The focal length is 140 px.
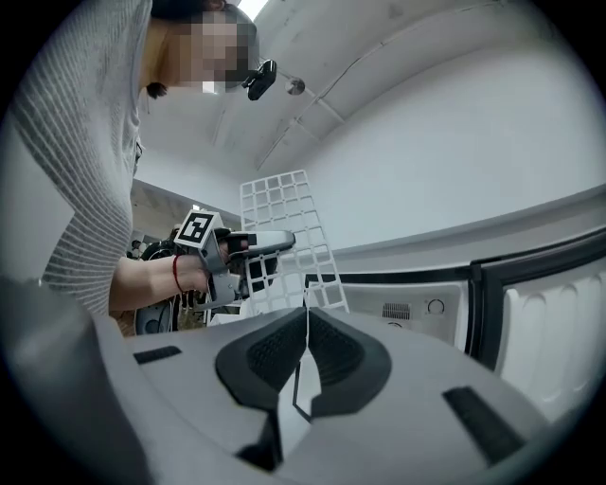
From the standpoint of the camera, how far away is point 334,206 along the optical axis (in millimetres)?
1293

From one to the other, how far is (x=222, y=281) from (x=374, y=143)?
4.877 feet

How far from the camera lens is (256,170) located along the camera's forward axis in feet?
8.737

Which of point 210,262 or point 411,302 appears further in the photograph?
point 411,302

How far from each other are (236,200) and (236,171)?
23.36 inches

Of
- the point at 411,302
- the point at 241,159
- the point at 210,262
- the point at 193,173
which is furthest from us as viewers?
the point at 241,159

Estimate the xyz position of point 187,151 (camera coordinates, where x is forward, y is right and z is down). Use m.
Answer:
(1.846, -2.030, -1.464)

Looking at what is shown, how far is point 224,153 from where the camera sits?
2305 millimetres

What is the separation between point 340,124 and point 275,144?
1054mm

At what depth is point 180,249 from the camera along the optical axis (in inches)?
7.25

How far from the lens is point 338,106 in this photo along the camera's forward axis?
1385 mm

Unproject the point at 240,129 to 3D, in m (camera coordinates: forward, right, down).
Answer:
(2.013, -1.132, -1.838)

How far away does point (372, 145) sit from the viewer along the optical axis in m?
1.110

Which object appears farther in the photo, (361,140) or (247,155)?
(247,155)

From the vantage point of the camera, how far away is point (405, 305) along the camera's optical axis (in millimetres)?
361

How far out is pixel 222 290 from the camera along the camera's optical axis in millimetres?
185

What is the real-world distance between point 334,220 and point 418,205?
0.670 meters

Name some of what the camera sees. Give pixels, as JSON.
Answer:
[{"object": "shelf", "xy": [305, 204]}]
